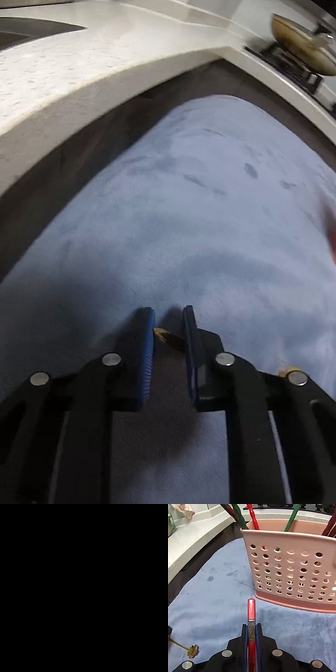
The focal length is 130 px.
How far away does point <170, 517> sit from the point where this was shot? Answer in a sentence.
The depth is 55.4 centimetres.
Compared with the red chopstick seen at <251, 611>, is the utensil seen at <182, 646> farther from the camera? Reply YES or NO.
YES.
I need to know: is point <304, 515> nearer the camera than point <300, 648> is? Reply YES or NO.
NO.
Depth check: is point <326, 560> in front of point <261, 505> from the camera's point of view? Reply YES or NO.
YES.
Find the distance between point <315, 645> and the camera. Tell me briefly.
Approximately 17.4 centimetres.
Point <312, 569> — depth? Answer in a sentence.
It's roughly 16.4 centimetres from the lens.
